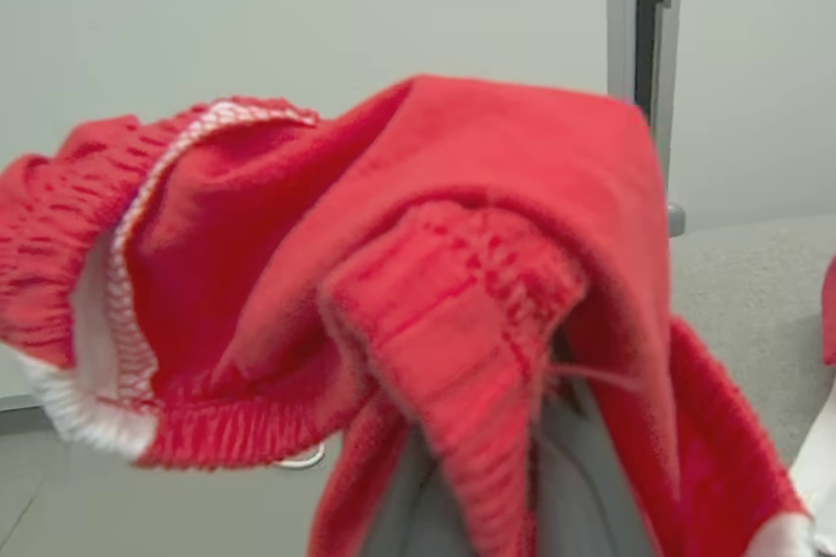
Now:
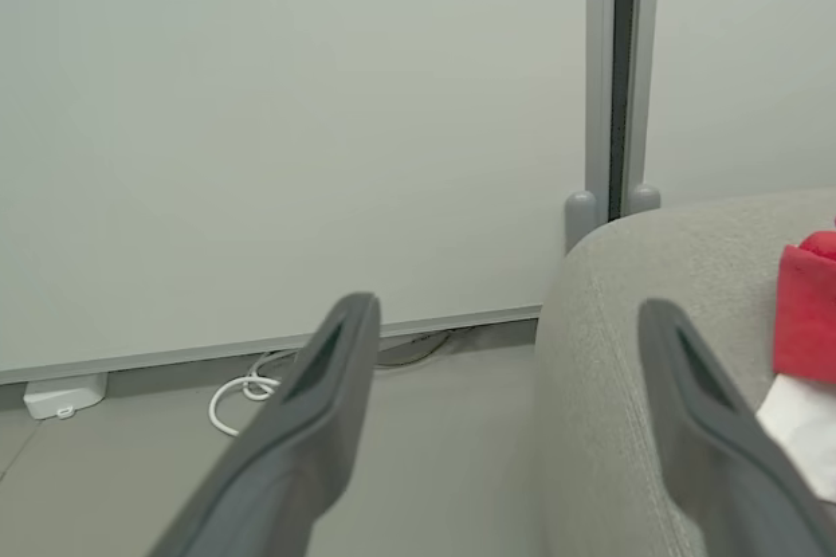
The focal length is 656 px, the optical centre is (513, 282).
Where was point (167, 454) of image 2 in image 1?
[192, 476]
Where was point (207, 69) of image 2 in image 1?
[226, 95]
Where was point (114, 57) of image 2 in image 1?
[134, 85]
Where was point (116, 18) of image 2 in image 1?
[135, 47]
